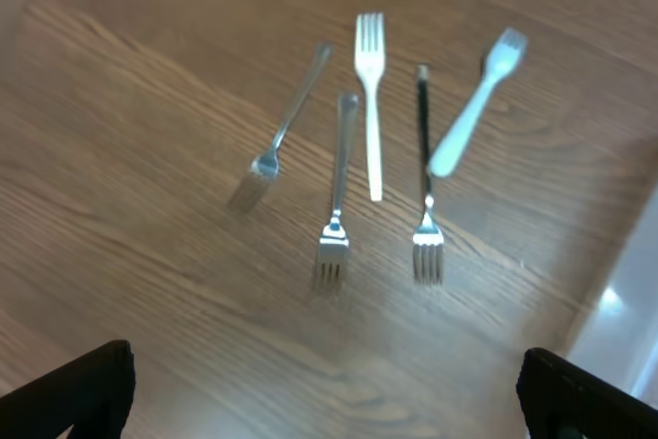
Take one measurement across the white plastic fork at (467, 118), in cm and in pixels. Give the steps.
True size ~ 16.0 cm
Edge pixels: (434, 175), (519, 32)
Apparent size = sqrt((519 - 434)**2 + (175 - 32)**2) = 166 px
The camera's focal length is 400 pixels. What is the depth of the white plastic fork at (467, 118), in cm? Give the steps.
Distance from the camera = focal length * true size / apparent size = 400 * 16.0 / 166 = 38.6 cm
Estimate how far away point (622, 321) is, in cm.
33.6
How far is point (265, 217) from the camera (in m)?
0.362
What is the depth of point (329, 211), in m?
0.359
